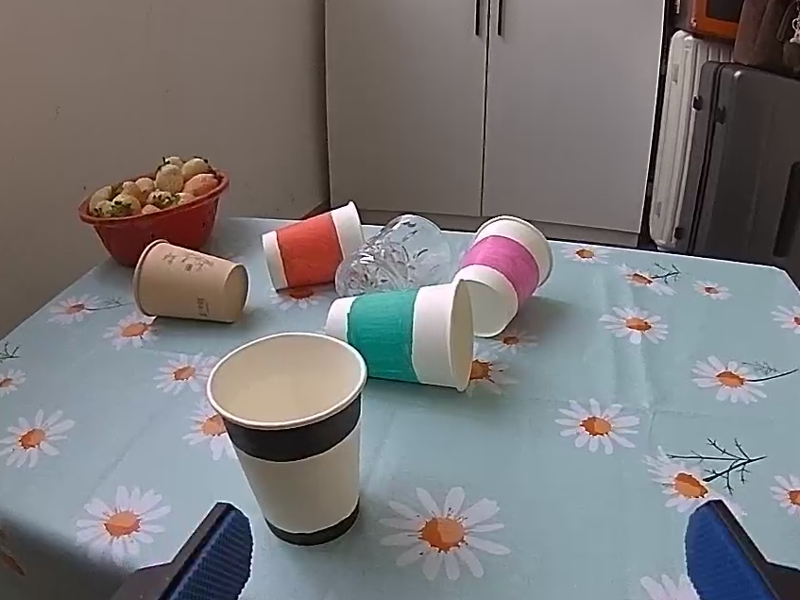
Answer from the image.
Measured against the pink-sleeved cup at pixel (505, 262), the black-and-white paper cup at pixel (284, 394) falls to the left in the image.
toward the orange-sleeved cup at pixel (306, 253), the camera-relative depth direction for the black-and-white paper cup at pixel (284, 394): farther
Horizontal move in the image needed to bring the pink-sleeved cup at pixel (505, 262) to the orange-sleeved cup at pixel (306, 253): left.
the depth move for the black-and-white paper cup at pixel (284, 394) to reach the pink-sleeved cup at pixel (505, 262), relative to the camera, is farther
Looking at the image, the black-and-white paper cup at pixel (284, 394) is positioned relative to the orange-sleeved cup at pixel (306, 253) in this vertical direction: down.
